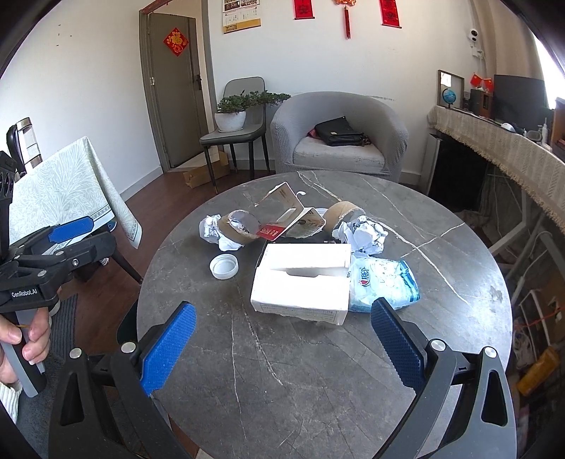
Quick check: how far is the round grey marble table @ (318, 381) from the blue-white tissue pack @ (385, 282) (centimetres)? About 10.5 cm.
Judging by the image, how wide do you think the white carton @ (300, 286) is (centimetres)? That'd be about 7.5 cm.
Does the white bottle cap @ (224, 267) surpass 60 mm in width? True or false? false
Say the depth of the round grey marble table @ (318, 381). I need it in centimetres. Estimated at 13.7 cm.
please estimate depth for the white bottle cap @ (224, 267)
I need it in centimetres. That's 23.8 cm.
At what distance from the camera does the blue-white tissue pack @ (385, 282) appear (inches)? The blue-white tissue pack @ (385, 282) sits about 7.1 in away.
